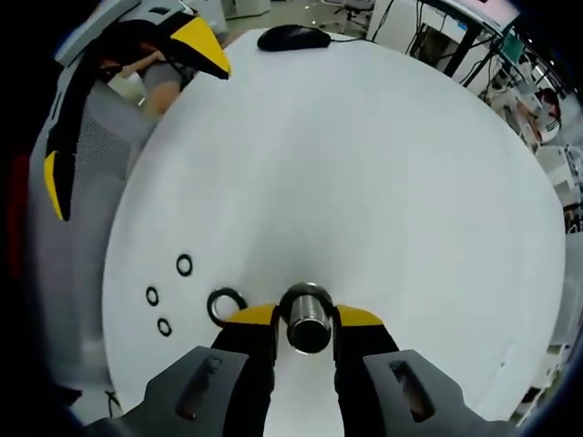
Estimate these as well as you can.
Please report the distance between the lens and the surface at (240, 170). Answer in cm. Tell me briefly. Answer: From the lens, the surface at (240, 170) is about 15.8 cm away.
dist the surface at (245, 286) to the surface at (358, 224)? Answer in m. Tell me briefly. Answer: distance from the surface at (245, 286) to the surface at (358, 224) is roughly 0.100 m
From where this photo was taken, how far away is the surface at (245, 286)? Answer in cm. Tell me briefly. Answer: The depth of the surface at (245, 286) is 13.9 cm.
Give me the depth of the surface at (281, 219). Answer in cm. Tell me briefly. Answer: Relative to the camera, the surface at (281, 219) sits at a depth of 14.8 cm.
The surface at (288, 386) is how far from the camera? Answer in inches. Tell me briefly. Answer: The surface at (288, 386) lies at roughly 4.7 in from the camera.
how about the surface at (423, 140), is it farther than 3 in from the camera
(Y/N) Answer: Y
